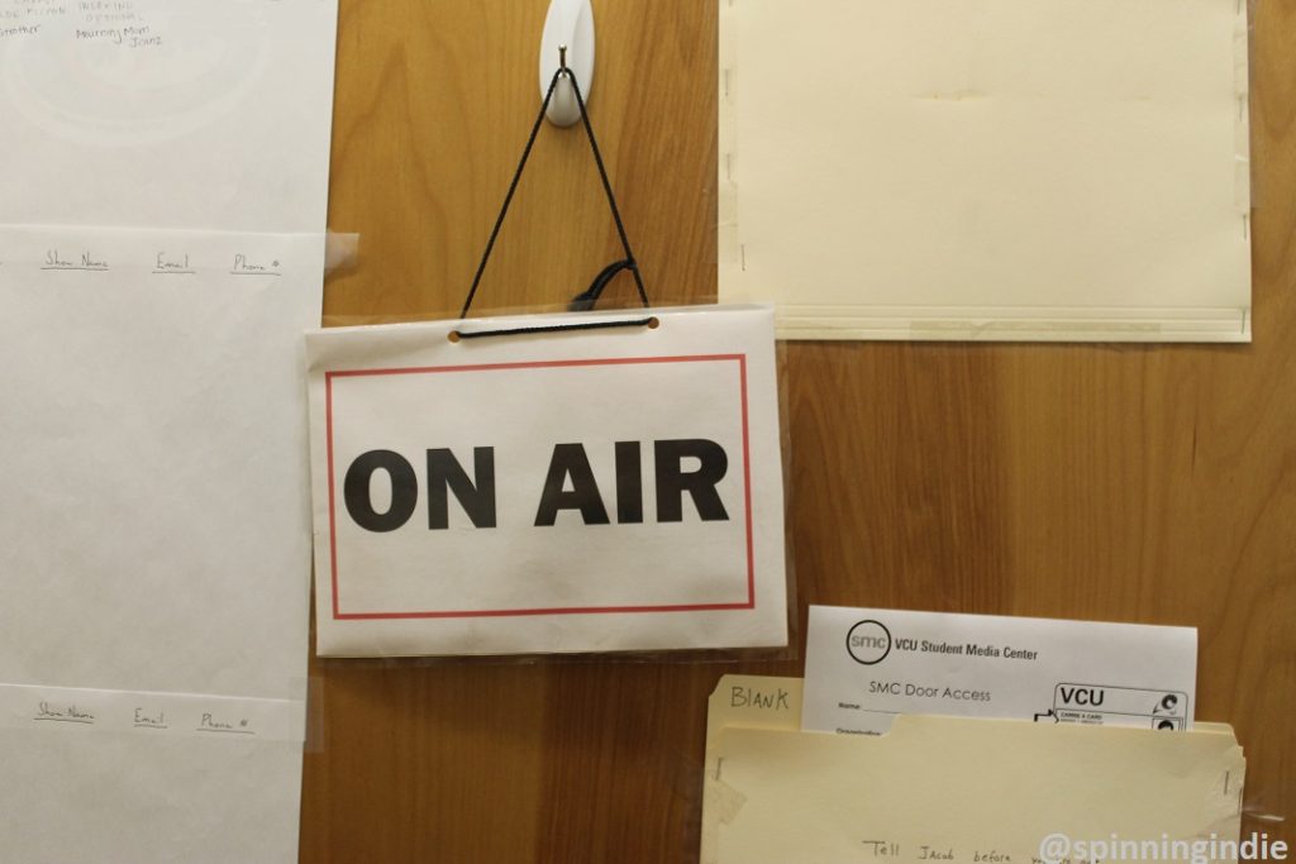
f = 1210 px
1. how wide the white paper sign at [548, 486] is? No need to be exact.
10 inches
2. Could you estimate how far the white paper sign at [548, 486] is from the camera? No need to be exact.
26 inches
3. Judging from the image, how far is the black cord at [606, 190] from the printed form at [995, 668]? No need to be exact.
14 inches
